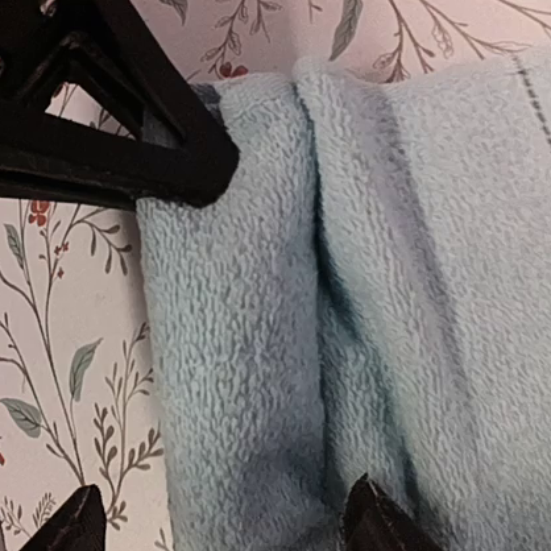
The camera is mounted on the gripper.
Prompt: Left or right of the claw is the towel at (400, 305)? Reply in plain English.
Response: Relative to the gripper, the towel is on the right.

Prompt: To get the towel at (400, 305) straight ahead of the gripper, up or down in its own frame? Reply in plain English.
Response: In the gripper's own frame, pointing straight at the towel at (400, 305) requires the gripper to move up.

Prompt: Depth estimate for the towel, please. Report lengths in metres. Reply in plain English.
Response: The distance from the camera to the towel is 0.097m.

